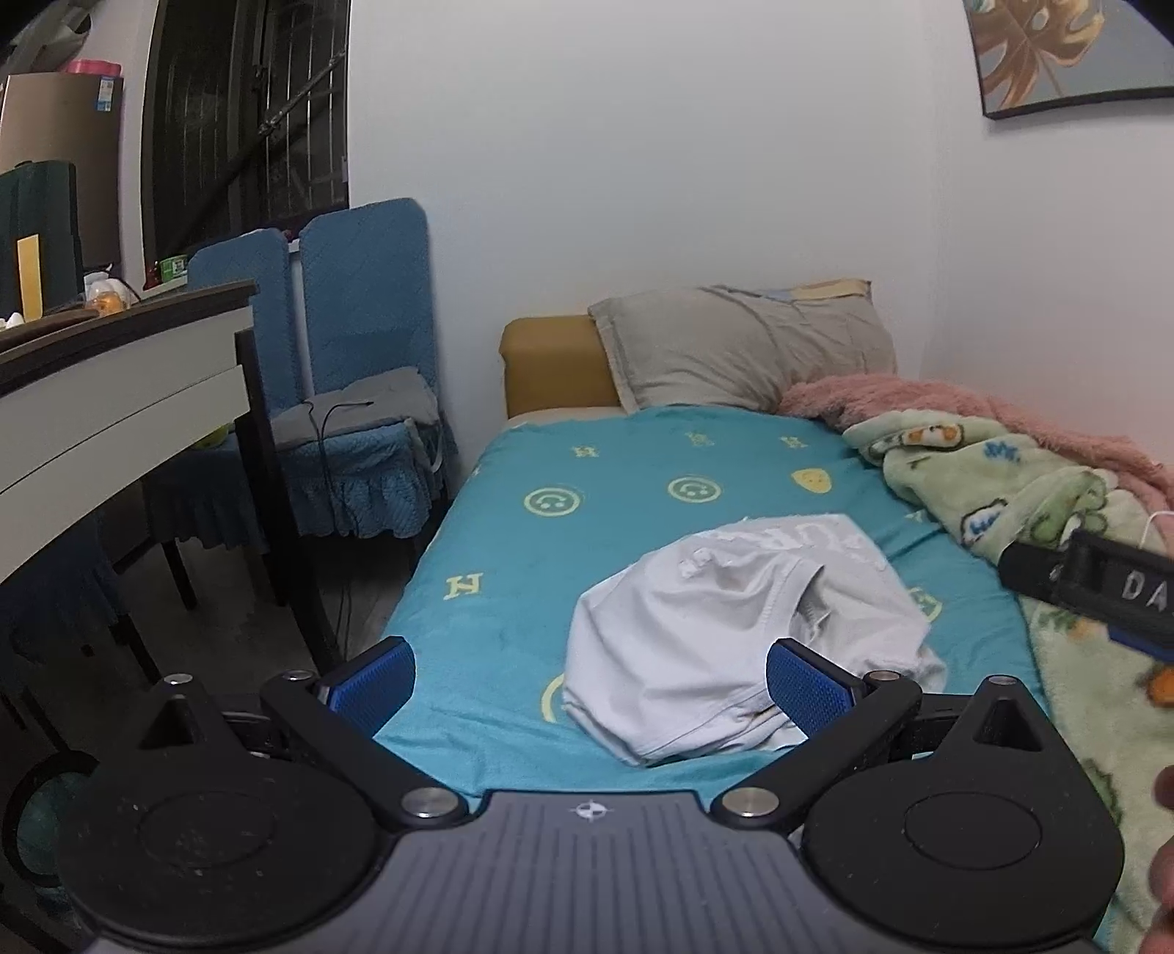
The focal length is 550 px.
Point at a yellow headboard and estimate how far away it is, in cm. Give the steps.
Position in the image: (551, 360)
Endpoints: (504, 369), (607, 358)
Span in pixels = √((607 - 504)² + (369 - 358)²) = 104 px
Physical span ≈ 24.4 cm
Depth = focal length · physical span / span in pixels = 550 · 24.4 / 104 = 129.0 cm
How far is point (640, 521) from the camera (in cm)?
71.3
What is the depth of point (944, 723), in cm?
8.1
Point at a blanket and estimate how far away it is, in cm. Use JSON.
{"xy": [1028, 500], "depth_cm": 55.6}
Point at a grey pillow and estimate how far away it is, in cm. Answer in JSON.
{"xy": [742, 344], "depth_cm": 110.5}
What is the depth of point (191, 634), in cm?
111.7
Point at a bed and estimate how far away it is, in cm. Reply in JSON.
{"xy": [513, 529], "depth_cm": 70.6}
